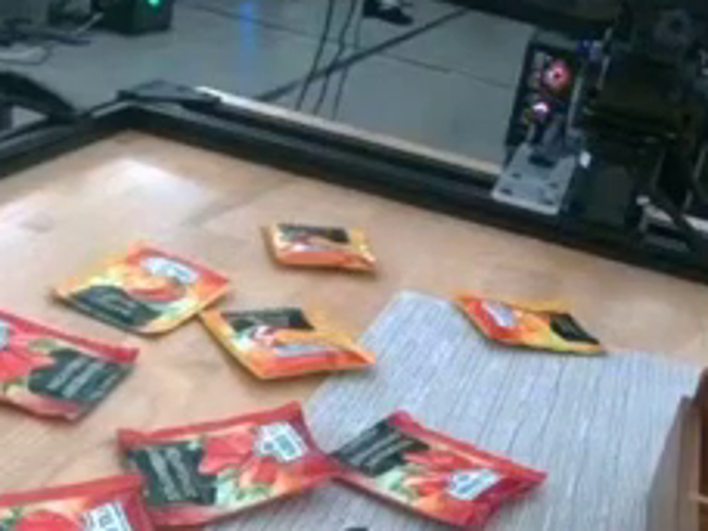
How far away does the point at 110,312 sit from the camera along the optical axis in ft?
1.600

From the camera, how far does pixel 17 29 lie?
3.817 metres

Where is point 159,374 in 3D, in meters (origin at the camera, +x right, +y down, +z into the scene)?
(-0.083, 0.048, 0.446)

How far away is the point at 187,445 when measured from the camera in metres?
0.389

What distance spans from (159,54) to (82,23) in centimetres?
41.4

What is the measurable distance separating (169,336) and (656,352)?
0.892ft

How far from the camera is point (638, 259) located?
69.9 cm

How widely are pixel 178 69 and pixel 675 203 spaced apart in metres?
3.077

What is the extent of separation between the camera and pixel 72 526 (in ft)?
1.099

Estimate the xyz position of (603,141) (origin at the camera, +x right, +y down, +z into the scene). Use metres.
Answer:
(0.178, -0.087, 0.709)

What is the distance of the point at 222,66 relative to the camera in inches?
146.66

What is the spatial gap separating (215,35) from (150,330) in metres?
3.865

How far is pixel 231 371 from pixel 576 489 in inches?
6.39

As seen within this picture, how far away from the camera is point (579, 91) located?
2.388ft

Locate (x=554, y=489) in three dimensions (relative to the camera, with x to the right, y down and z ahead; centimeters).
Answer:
(8.4, 9.4, 40.9)

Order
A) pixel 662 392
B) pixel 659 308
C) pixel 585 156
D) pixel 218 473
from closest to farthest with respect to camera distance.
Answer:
pixel 218 473
pixel 662 392
pixel 659 308
pixel 585 156

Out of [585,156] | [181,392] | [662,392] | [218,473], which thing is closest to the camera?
[218,473]

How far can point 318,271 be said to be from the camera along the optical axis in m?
0.585

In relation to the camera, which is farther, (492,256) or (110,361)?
(492,256)

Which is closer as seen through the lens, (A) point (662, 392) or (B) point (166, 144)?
(A) point (662, 392)

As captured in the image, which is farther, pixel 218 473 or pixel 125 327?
pixel 125 327

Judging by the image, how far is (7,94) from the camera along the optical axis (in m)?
0.713

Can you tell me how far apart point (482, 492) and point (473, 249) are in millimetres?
293
